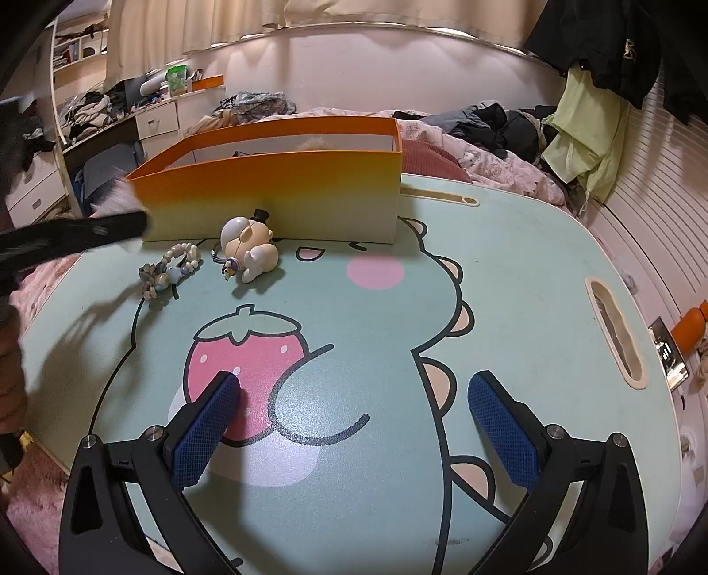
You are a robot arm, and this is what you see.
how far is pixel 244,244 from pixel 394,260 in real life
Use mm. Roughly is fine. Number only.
92
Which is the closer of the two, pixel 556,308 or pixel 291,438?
pixel 291,438
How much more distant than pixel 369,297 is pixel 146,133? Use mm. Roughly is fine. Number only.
896
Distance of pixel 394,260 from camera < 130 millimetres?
No
